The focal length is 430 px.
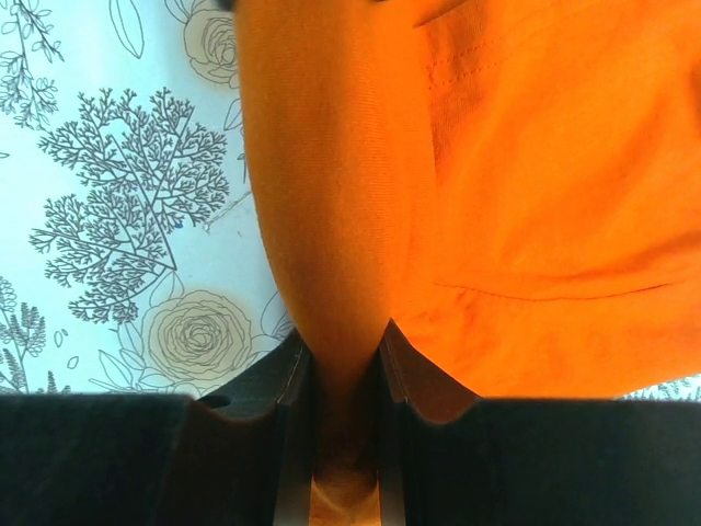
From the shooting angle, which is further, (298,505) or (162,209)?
(162,209)

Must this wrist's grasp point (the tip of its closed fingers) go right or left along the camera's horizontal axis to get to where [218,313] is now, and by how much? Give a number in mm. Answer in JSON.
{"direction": "left", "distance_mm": 49}

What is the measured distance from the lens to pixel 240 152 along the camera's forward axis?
151 millimetres

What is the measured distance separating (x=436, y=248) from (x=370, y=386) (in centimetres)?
6.6

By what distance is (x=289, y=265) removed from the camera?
0.350 ft

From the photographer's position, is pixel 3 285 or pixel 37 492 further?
pixel 3 285

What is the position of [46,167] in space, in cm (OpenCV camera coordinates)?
(-10.1, -3.3, 14.1)

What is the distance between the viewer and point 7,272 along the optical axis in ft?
0.48

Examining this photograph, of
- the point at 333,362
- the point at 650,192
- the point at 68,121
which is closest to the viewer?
the point at 333,362

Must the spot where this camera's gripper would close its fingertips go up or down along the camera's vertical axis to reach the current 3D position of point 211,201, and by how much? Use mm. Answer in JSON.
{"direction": "up", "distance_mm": 43}

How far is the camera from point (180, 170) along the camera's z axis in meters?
0.15

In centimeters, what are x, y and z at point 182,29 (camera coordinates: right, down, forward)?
(-5.5, -7.8, 13.9)

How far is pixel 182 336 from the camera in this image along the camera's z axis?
16.3cm

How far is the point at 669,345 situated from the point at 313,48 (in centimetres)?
19.6

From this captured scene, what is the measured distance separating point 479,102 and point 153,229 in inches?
4.87

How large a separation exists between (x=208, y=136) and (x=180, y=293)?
5.8 centimetres

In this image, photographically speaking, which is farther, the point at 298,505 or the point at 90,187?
the point at 90,187

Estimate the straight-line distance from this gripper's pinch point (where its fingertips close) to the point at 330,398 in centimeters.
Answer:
4.0

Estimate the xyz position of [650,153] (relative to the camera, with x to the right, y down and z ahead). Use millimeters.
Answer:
(118, -45, 168)

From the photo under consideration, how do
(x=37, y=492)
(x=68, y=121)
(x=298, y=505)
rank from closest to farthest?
(x=37, y=492), (x=298, y=505), (x=68, y=121)

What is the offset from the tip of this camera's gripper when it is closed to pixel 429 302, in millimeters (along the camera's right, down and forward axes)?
(32, -6, 17)

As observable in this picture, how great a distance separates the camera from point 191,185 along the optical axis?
0.15 m

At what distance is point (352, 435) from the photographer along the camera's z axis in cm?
11.5

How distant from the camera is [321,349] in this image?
0.11m

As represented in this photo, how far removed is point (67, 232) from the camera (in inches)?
5.80

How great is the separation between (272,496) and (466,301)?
0.12 m

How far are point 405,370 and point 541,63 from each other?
0.416 feet
